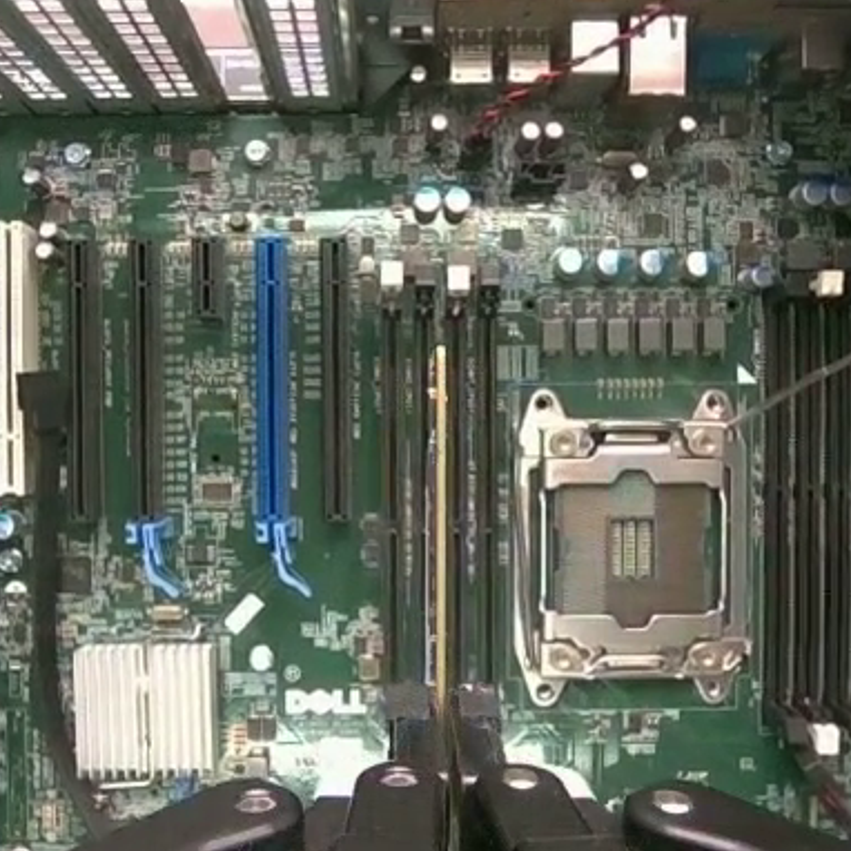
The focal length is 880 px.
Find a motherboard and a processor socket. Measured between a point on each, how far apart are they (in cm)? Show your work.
Motherboard: at (555, 297), depth ≈ 28.7 cm
Processor socket: at (629, 506), depth ≈ 28.5 cm
Offset across the image ≈ 7.2 cm
Depth offset = 28.7 - 28.5 = 0.2 cm
Straight-line distance = sqrt(offset across the image^2 + depth offset^2) = sqrt(7.2^2 + 0.2^2) = 7.2 cm
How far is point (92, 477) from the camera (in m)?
0.282
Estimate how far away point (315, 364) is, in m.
0.287
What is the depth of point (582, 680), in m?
0.289
